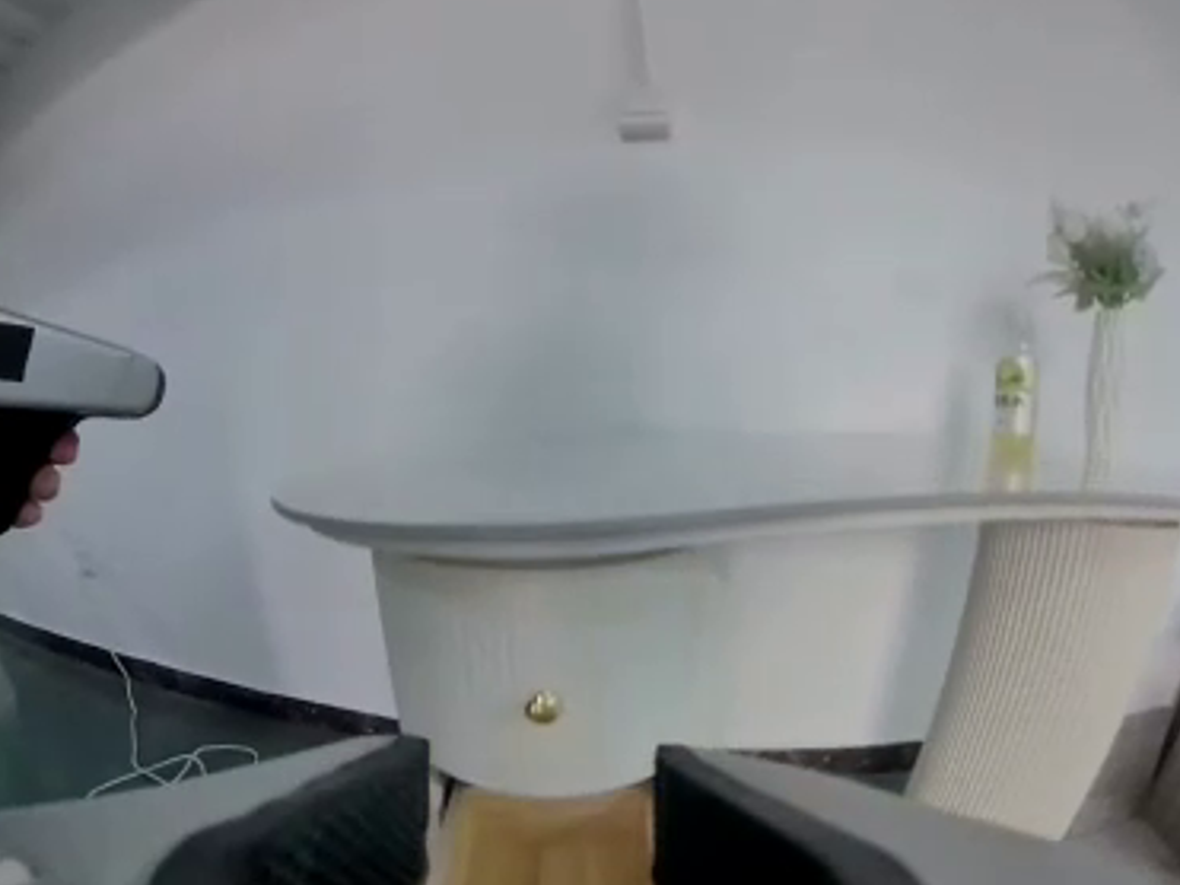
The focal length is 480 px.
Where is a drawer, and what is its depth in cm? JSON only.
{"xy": [542, 682], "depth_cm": 36.3}
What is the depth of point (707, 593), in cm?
41.7
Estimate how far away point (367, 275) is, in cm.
87.2
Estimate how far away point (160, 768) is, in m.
0.940
